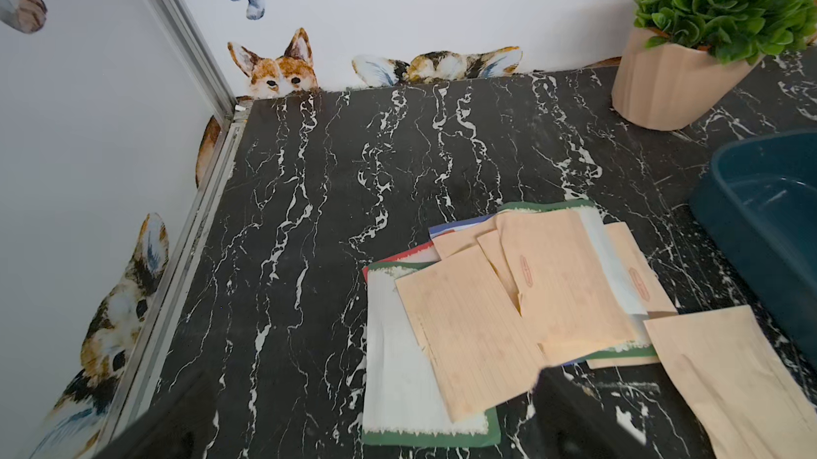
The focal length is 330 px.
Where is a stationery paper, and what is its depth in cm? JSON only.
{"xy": [483, 356], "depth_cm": 31.6}
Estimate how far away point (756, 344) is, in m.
0.30
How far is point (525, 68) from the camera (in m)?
0.58
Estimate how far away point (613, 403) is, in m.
0.29
